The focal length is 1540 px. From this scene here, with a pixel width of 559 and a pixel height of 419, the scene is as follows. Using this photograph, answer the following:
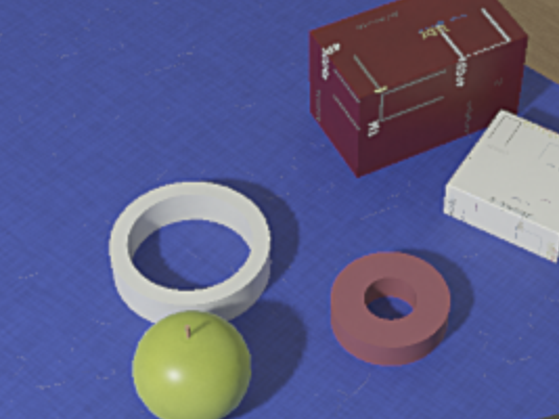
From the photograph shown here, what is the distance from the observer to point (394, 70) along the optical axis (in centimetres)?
96.4

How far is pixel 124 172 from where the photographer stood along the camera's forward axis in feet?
3.327

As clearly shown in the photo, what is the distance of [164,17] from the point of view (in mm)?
1109

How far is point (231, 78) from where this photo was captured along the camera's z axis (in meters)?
1.069

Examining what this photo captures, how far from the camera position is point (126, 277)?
928mm
